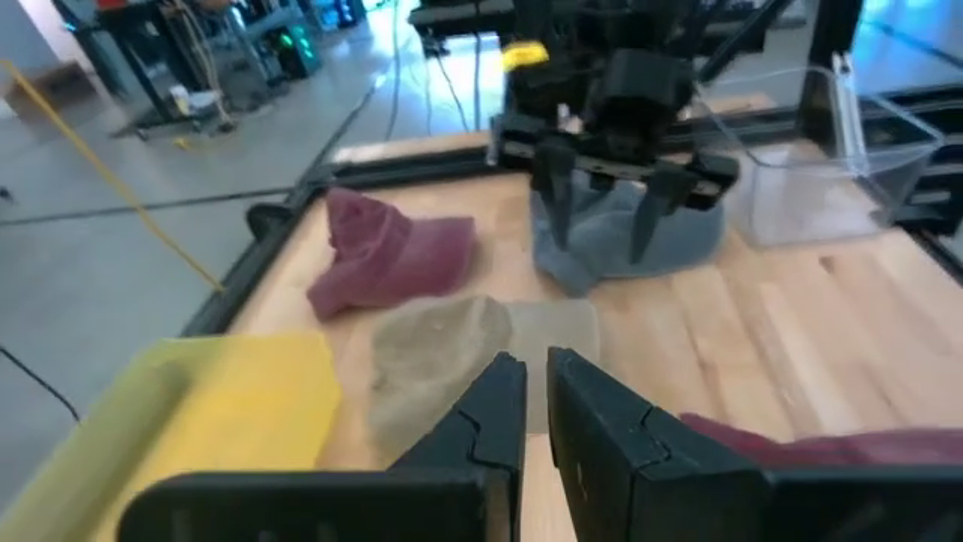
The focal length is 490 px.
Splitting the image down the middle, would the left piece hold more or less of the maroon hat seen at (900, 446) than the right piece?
Less.
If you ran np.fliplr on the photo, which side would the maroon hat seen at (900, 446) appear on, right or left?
Left.
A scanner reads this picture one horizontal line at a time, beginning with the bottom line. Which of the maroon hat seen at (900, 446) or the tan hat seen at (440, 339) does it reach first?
The maroon hat.
